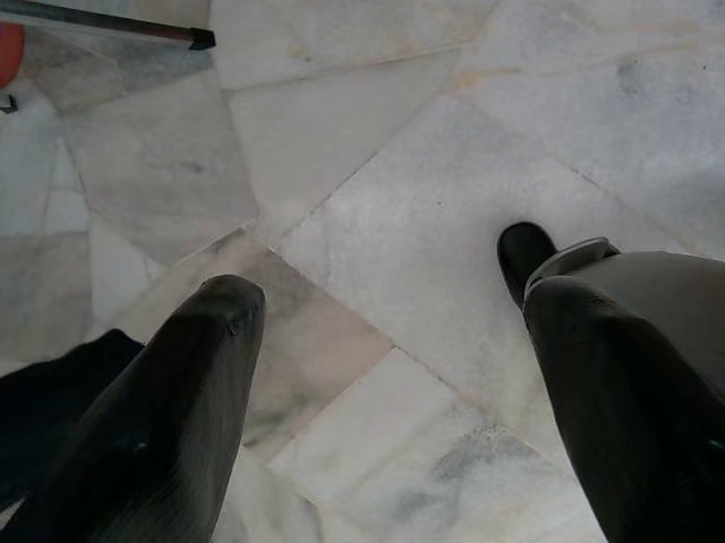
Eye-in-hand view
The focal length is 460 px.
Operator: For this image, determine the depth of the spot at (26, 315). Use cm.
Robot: 88.1
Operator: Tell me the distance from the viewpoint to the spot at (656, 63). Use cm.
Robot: 53.5
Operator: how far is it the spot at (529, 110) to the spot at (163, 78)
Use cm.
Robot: 54.0
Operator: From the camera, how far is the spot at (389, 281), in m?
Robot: 0.642
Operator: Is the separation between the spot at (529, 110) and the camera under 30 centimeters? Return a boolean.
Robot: false
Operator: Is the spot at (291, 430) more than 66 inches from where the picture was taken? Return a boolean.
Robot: false
